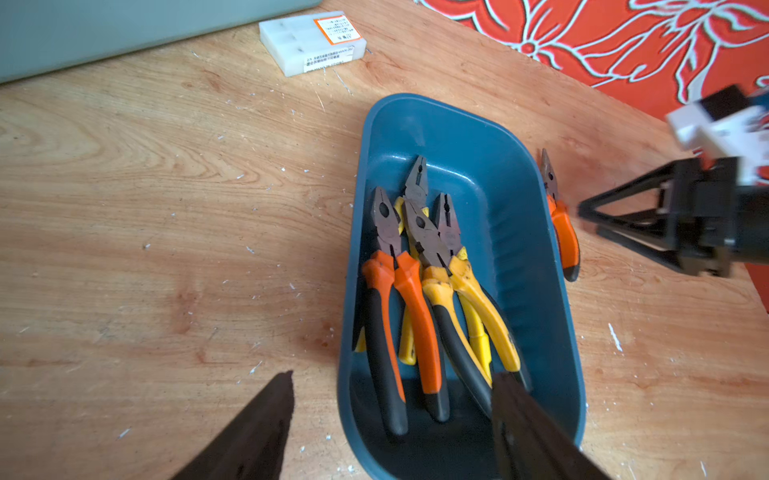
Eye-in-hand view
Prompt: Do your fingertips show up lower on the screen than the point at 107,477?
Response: No.

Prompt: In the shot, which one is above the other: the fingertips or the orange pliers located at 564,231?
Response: The orange pliers located at 564,231.

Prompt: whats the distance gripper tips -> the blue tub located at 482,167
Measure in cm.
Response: 23.0 centimetres.

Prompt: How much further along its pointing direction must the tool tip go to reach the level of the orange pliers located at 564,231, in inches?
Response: 8.2 inches.

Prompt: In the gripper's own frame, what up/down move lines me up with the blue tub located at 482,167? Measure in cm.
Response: Up 2.0 centimetres.

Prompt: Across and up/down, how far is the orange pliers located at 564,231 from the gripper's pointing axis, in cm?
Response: Right 19.9 centimetres, down 4.7 centimetres.

